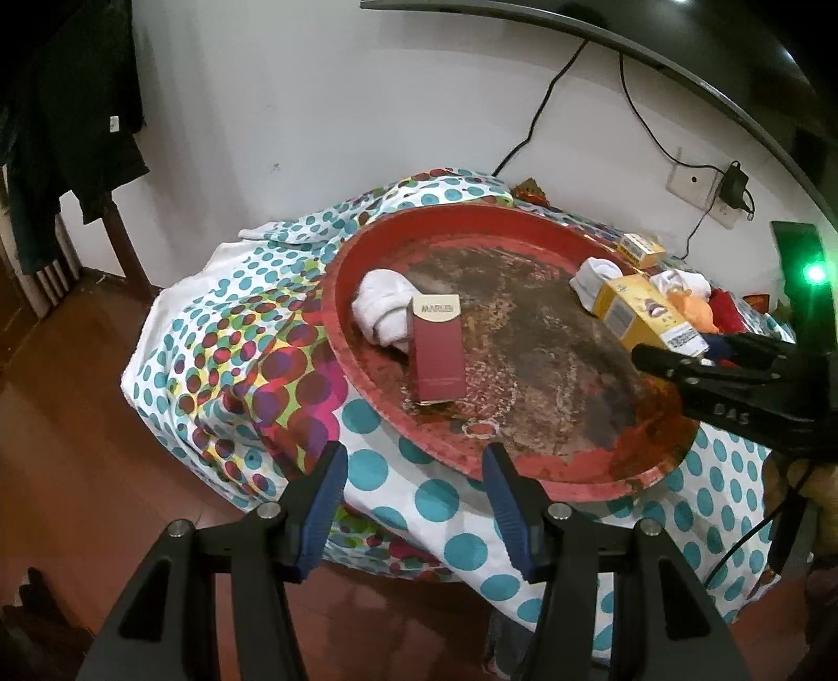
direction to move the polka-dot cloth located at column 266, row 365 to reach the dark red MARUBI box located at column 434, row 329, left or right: right
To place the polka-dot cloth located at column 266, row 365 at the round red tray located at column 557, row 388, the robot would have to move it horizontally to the right in the image.
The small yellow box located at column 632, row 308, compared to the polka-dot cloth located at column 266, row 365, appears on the right side in the image.
